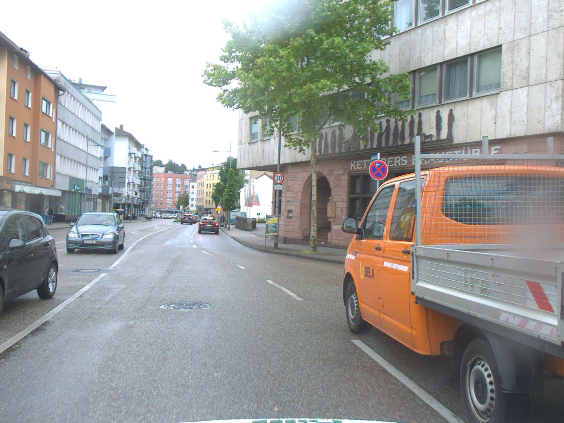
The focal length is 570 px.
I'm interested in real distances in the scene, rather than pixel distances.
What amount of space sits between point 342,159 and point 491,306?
83.2 feet

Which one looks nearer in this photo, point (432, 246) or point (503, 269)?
point (503, 269)

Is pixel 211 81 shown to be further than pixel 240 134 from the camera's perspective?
No

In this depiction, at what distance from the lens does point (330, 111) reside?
23.1 m

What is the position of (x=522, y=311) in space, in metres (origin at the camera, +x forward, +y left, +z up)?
(3.36, -1.40, -0.55)

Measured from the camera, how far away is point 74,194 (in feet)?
216

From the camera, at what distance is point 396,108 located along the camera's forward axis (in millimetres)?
22553

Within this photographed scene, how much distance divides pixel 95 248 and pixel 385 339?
49.8ft

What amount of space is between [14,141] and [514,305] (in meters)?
47.1

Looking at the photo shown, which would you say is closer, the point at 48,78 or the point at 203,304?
the point at 203,304

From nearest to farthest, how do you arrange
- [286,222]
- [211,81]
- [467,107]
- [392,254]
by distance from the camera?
[392,254]
[467,107]
[211,81]
[286,222]

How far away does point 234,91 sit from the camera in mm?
22746

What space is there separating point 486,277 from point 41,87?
5192cm

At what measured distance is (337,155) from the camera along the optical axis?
28615 millimetres

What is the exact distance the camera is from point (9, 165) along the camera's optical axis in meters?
44.7

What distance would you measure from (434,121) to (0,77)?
106ft

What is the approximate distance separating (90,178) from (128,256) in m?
60.2

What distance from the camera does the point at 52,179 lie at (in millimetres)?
56074

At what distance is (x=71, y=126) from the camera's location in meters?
62.2

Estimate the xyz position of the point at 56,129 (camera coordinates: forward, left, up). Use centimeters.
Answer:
(5667, 2265, 786)

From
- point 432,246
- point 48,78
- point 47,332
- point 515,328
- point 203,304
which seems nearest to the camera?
point 515,328

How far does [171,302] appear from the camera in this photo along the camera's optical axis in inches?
370

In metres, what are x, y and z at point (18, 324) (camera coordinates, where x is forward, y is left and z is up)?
(7.49, 3.50, -1.43)
